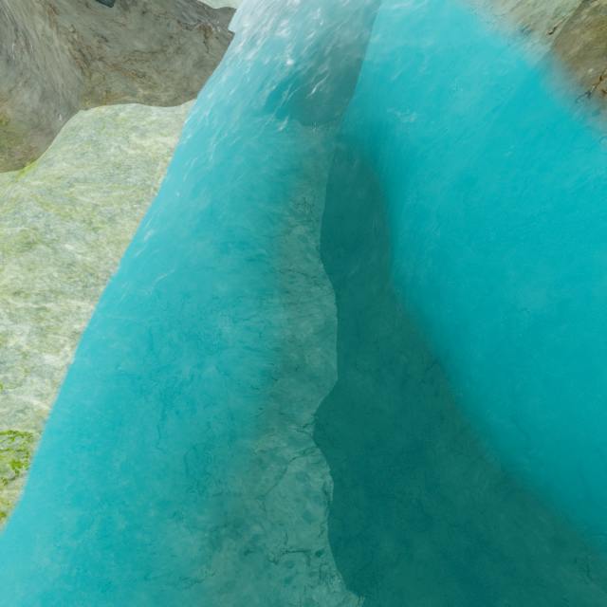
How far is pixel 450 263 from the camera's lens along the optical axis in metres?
7.65

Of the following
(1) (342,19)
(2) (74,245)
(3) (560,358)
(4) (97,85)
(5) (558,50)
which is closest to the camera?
(3) (560,358)

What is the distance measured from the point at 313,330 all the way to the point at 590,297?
914 centimetres

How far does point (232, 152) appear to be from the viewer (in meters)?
16.1

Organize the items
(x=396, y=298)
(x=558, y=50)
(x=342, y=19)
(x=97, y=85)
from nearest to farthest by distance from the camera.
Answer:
(x=558, y=50), (x=396, y=298), (x=97, y=85), (x=342, y=19)

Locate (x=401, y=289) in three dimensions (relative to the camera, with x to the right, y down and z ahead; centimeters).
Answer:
(327, -46, 1012)

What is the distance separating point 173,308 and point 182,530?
8.03 meters

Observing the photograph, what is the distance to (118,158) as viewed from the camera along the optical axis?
15648 millimetres

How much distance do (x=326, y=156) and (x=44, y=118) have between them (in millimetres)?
20046

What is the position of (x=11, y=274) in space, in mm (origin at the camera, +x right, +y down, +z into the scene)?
(-11809, -1171, 12289)

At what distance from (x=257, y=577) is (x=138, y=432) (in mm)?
6247

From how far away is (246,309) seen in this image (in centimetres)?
1236

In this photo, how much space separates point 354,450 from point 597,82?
12711 millimetres

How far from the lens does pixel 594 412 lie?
5.26 metres

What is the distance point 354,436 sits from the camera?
1266cm

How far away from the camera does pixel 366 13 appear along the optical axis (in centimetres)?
1903

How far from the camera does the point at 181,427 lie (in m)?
10.9

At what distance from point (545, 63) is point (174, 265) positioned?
13.5 meters

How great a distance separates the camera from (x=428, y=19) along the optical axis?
32.1 feet

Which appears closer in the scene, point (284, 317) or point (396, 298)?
point (396, 298)

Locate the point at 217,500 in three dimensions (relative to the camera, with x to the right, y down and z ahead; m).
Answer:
(-3.00, 6.87, 10.60)

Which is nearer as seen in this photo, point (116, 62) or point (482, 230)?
point (482, 230)
